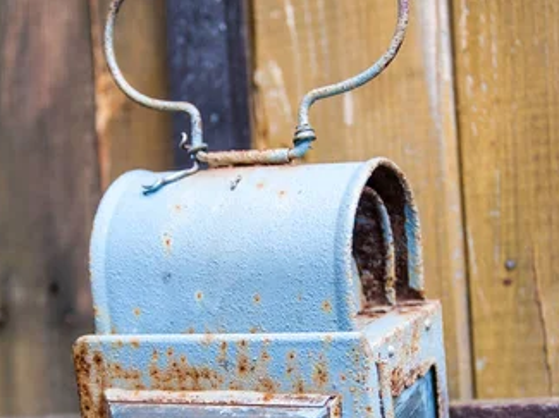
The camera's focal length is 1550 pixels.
The actual distance between the wire loop at (307, 104) and the point at (398, 272) is close to 97 mm.
By my estimate, the wire loop is 620 mm from the camera.
The z-distance from the camera to the point at (398, 272) is 679 mm.
The point at (116, 227) appears at a camera distance of 635 mm.
Between the point at (523, 193) and the point at (339, 389), the object deeper in the scene is the point at (523, 193).
Straight-line distance, the point at (339, 389) to the point at (116, 227): 120 mm.
